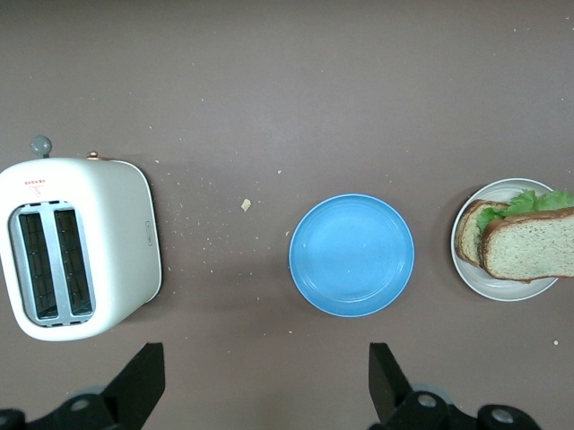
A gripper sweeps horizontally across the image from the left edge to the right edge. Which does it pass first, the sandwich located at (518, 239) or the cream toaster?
the cream toaster

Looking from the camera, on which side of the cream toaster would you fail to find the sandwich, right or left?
left

